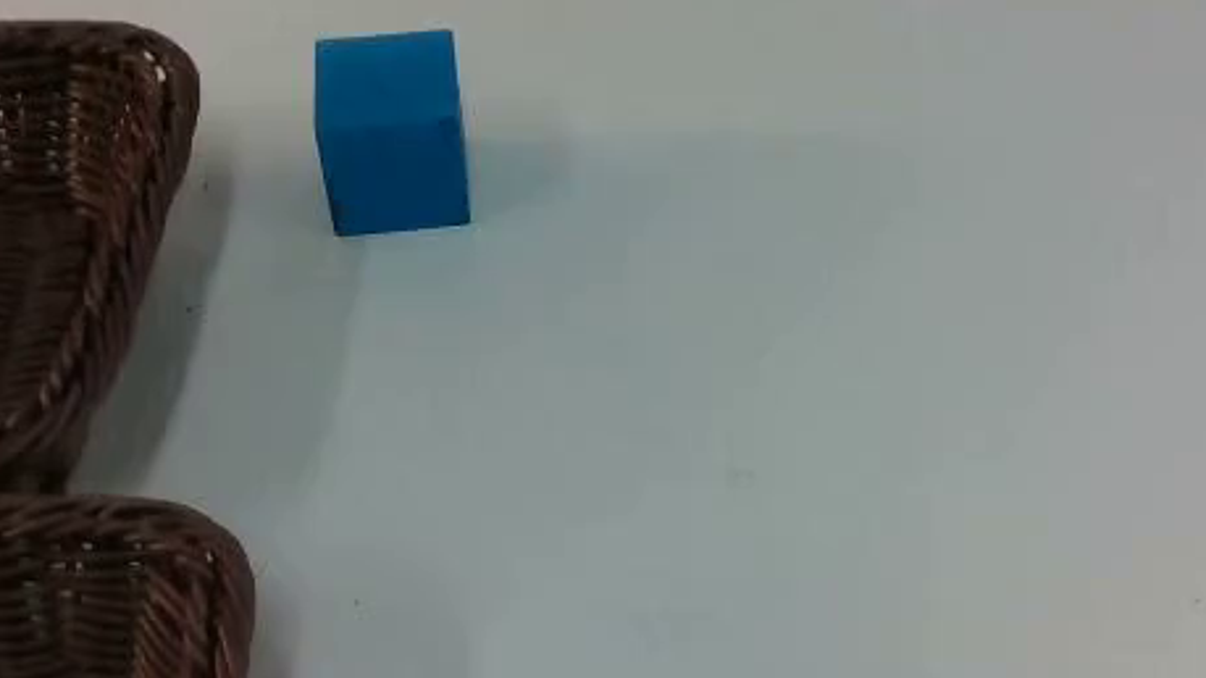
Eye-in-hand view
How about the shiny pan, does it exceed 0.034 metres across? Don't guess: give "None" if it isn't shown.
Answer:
None
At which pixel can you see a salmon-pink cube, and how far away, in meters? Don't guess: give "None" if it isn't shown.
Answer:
None
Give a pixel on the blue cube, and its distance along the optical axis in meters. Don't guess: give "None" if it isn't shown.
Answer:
x=392, y=130, 0.54 metres
